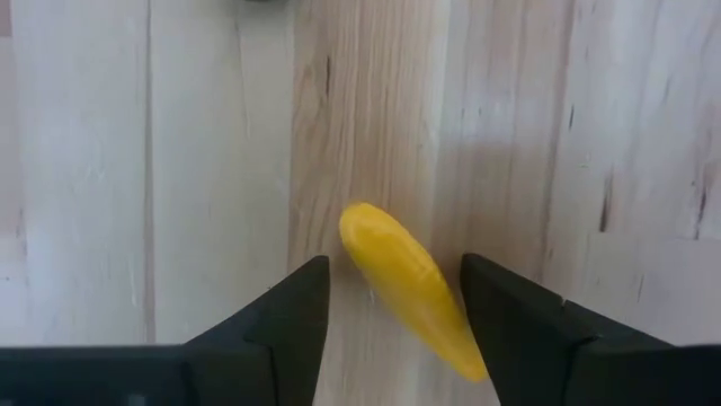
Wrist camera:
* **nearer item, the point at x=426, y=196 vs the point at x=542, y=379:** The point at x=542, y=379.
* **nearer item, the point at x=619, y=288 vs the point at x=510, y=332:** The point at x=510, y=332.
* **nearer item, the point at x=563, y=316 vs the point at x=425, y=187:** The point at x=563, y=316.
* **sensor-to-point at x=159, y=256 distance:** 114 mm.
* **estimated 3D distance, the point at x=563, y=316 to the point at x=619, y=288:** 58 mm.
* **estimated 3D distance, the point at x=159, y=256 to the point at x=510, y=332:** 103 mm.
